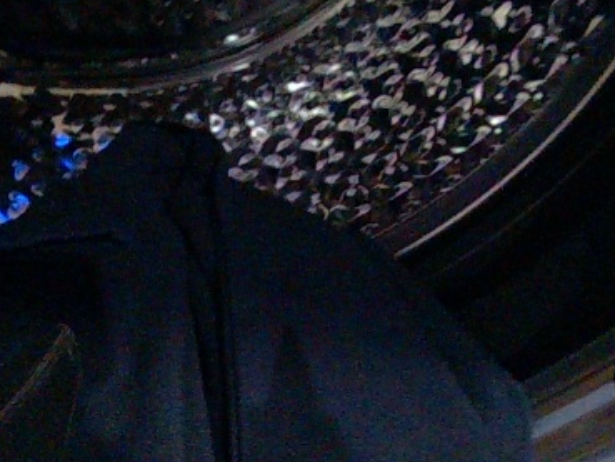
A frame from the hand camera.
(1) Which is further off, the drum located at (x=415, y=57) or point (x=430, y=446)?
Solution: the drum located at (x=415, y=57)
(2) between point (x=52, y=94) and point (x=427, y=222) which is further from camera
Solution: point (x=52, y=94)
(3) I want to know how far point (x=387, y=267) is from the camera. (in inches)
Solution: 11.9 in
(4) How much further away from here is point (x=440, y=45) than point (x=359, y=276) in inches?
Solution: 7.8 in
(5) What's the camera depth reading for point (x=504, y=45) in inches?
Solution: 18.0 in
